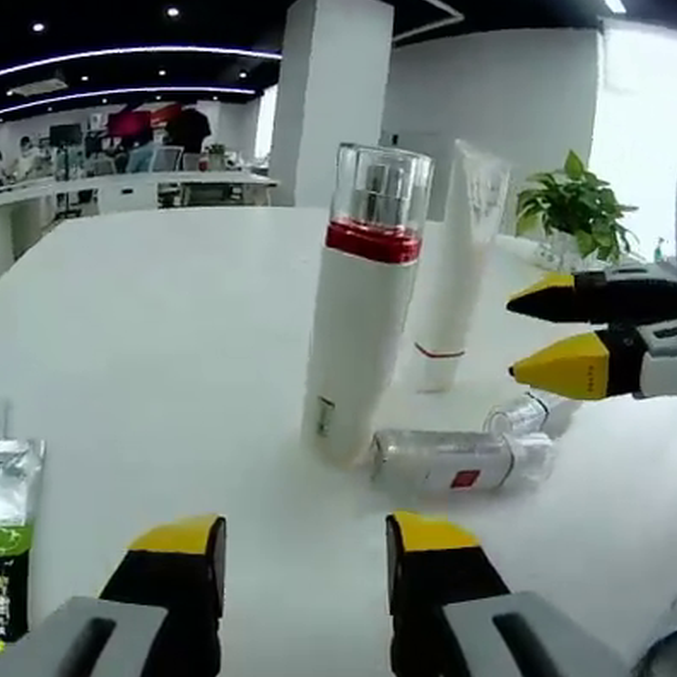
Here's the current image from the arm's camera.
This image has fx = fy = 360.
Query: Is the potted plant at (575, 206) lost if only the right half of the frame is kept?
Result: no
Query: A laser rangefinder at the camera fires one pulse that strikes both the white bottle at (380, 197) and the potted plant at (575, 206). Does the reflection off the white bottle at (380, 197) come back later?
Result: no
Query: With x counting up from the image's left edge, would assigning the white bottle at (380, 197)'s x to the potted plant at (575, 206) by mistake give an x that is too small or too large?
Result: too small
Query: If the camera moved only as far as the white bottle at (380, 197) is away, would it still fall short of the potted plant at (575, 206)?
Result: yes
